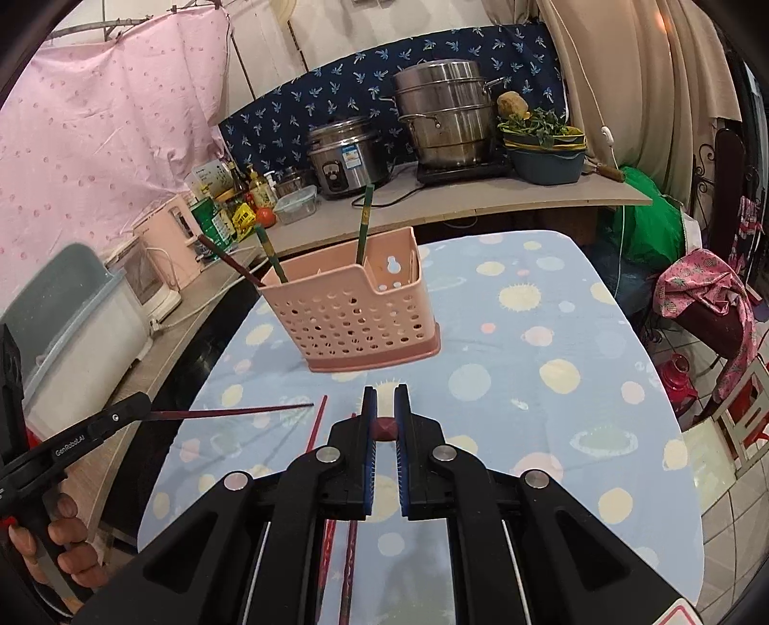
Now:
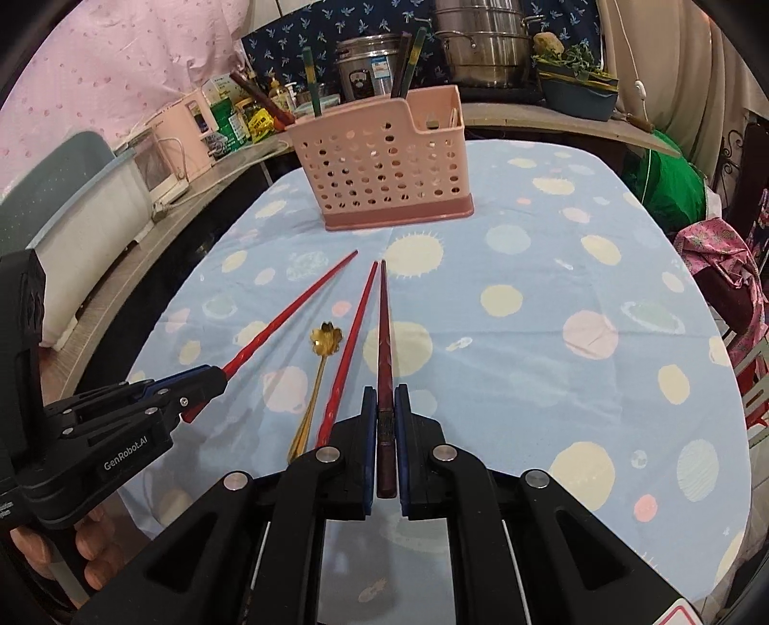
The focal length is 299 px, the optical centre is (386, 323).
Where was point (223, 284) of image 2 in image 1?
[226, 420]
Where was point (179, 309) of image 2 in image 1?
[190, 439]
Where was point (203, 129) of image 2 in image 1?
[188, 234]
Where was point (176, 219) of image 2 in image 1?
[175, 341]
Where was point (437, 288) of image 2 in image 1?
hidden
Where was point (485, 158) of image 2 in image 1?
[454, 269]
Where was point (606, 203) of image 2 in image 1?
[572, 309]
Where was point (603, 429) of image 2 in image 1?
hidden
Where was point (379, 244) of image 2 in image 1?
[356, 392]
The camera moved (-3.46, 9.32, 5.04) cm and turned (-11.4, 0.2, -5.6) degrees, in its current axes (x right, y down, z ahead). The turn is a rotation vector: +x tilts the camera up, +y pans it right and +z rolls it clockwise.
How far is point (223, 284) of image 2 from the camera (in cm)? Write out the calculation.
In image 1: (226, 420)
Lens distortion: too large to triangulate
Estimated depth ≈ 34.6 cm
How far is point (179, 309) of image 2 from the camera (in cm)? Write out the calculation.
In image 1: (190, 439)
Lens distortion: too large to triangulate
Estimated depth ≈ 34.0 cm
